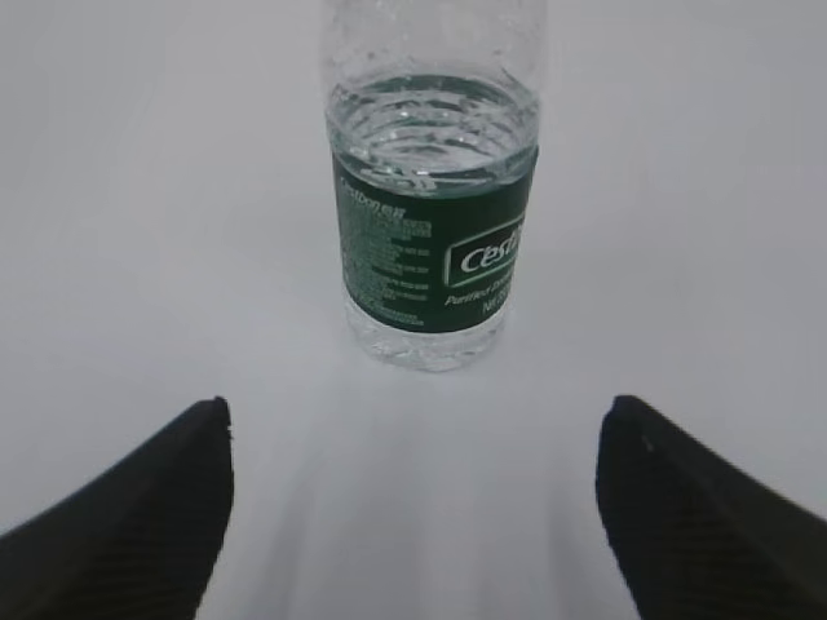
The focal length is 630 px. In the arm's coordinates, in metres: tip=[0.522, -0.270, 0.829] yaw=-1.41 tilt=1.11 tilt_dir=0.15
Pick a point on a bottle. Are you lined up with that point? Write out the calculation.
Bottle: at (432, 80)
Where the gripper would land if lowered straight down: (399, 545)
Error right in the image ≈ 0.007 m
Error up in the image ≈ 0.084 m
Image right, in the arm's axes = (cos(yaw), sin(yaw)) = (cos(-1.41), sin(-1.41)) = (0.160, -0.987)
Image up, in the arm's axes = (-sin(yaw), cos(yaw)) = (0.987, 0.160)
Move = error right × image right + error up × image up = 0.007 × (0.160, -0.987) + 0.084 × (0.987, 0.160) = (0.084, 0.007) m
Target = tip + move = (0.522, -0.270) + (0.084, 0.007) = (0.606, -0.263) m
Distance to move = √(0.084² + 0.007²) = 0.084 m
Lined up (within 0.02 m)? 0.084 ≥ 0.02, so no
